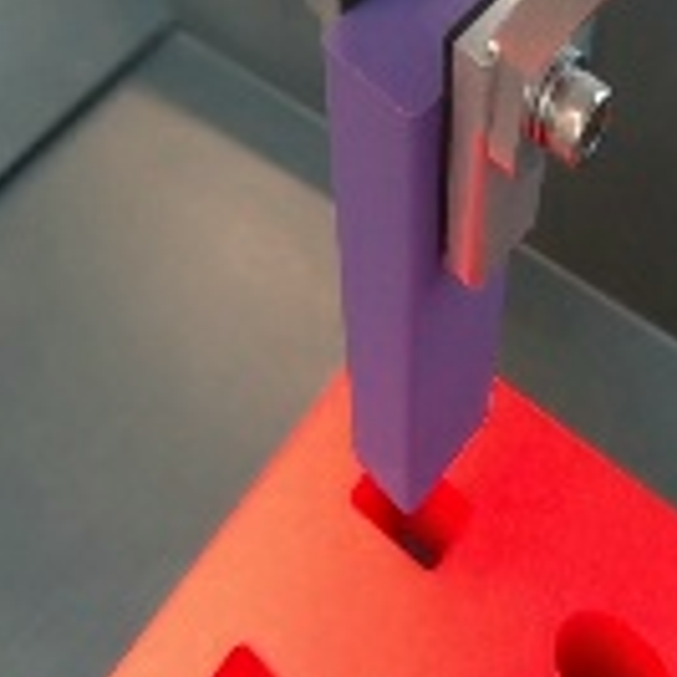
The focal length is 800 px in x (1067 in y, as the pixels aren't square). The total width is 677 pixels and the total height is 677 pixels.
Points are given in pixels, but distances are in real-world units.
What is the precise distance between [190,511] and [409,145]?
0.234m

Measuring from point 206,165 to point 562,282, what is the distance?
194 mm

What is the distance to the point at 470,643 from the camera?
24.0 centimetres

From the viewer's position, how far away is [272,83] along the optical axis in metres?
0.455

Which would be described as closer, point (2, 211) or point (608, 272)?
point (608, 272)

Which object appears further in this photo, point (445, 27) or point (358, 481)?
point (358, 481)

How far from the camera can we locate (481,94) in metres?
0.115

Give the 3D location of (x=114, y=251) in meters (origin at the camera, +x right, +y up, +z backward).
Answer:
(-0.113, 0.033, -0.410)

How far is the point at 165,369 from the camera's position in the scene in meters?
0.371

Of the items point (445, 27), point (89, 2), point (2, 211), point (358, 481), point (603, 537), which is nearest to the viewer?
point (445, 27)

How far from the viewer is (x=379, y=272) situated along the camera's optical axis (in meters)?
0.151

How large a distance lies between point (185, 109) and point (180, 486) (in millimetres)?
187

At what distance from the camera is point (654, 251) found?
334mm

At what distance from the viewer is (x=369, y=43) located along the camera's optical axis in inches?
5.00

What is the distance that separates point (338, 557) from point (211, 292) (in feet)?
0.526

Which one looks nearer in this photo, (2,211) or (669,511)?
(669,511)

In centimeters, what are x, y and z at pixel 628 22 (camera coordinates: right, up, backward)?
(11.4, 9.3, -30.5)

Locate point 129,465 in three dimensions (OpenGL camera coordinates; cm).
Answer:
(-8.9, -4.1, -34.8)

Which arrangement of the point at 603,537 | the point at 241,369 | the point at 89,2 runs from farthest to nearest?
the point at 89,2, the point at 241,369, the point at 603,537

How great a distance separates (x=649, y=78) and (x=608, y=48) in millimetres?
19

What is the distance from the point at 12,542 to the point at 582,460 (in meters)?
0.232

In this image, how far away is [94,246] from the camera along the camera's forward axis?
0.414 metres

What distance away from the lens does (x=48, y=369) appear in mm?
379
